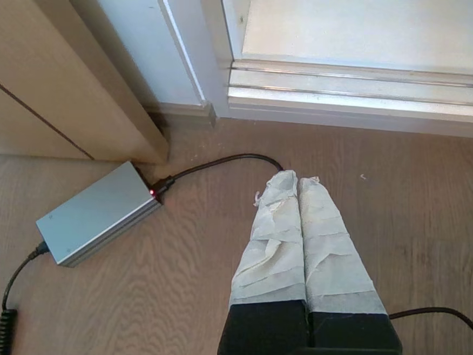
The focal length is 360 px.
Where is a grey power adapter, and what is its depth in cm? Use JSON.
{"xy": [117, 201], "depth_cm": 67.3}
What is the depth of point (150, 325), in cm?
65.3
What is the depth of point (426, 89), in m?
0.694
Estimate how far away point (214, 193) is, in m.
0.726
